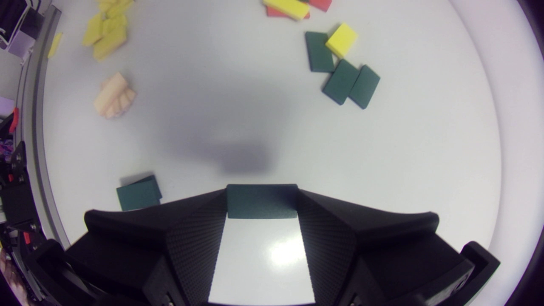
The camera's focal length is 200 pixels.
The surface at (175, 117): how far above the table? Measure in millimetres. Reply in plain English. The surface at (175, 117) is 0 millimetres above the table.
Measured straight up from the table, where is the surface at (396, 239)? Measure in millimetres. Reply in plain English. Measured up from the table, the surface at (396, 239) is at 108 millimetres.
